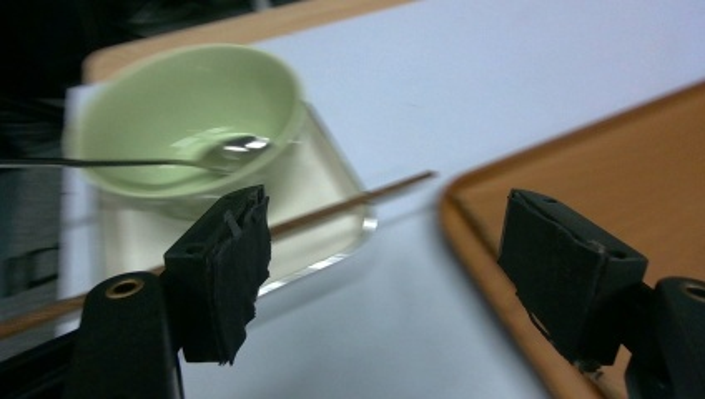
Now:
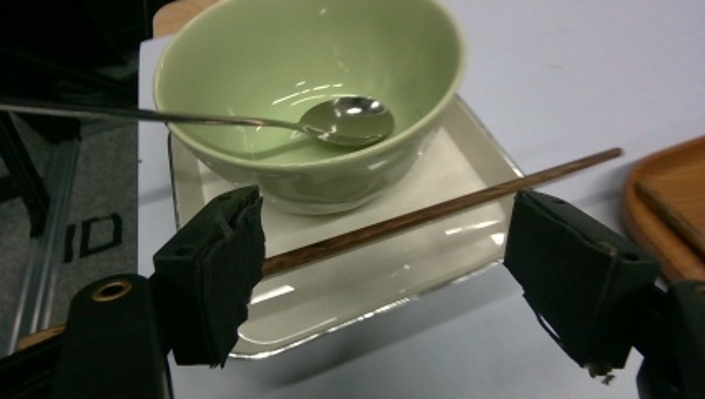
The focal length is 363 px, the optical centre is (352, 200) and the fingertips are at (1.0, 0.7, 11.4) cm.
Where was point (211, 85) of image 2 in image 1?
[126, 135]
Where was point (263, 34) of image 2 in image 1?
[162, 91]
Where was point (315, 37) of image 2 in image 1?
[203, 91]
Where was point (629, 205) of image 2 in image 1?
[444, 215]
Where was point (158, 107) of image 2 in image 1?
[82, 155]
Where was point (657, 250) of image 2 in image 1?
[463, 252]
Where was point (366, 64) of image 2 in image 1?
[244, 109]
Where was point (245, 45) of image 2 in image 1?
[148, 101]
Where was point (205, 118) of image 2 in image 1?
[120, 162]
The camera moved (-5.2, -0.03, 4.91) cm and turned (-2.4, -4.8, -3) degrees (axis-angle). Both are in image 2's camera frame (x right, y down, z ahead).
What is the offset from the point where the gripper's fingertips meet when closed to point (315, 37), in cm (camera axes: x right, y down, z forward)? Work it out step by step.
Match in image 1: (203, 91)
Lens distortion: small
With the camera's turn undone = (203, 91) rotated by (2.4, 4.8, 3) degrees = (242, 71)
Parallax in x = 242 − 315 = -73 px
Pixels from centre = 242 − 352 = -110 px
Depth = (focal length × move right − pixels from centre × move ahead) / parallax = (363 × (-5.2) − (-110) × 4.91) / (-73) = (-1887.6 − (-540.1)) / (-73) = -1347.5 / (-73) = 18.5 cm
Right of the camera = (x − centre x) × depth / focal length = (315 − 352) × 18.5 / 363 = -1.9 cm
Down from the camera = (y − centre y) × depth / focal length = (37 − 200) × 18.5 / 363 = -8.3 cm
Offset = (right, down, depth) − fingertips = (-1.9, -8.3, 18.5) − (1.0, 0.7, 11.4) = (-2.9, -9.0, 7.1) cm
Between the fingers? no
